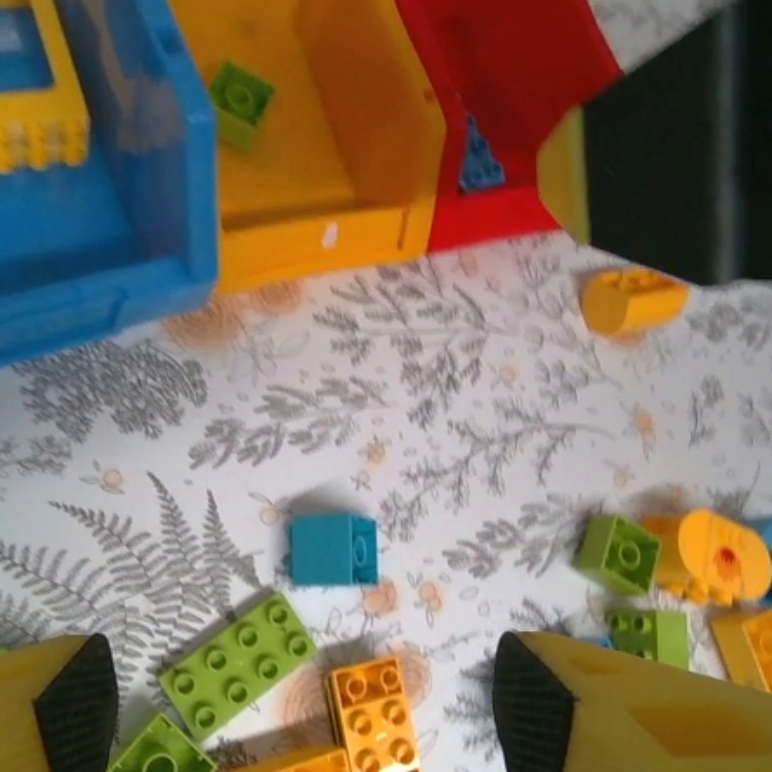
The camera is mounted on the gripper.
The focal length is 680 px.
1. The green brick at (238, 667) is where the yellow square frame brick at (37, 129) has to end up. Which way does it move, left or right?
right
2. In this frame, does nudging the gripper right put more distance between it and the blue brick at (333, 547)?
no
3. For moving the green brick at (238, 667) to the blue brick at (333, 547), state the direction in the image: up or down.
up
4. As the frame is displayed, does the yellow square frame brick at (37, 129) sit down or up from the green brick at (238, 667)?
up
